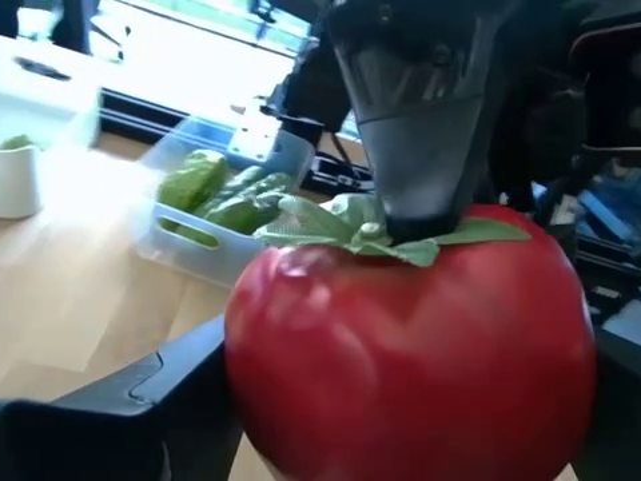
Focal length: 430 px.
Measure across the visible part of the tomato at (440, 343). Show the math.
True size ≈ 6.5 cm
Opposite edges: (225, 343), (593, 343)
Size in the image = 593 - 225 = 368 px
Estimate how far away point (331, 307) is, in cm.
6.8
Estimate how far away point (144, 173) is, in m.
0.401
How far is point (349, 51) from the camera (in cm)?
11.2
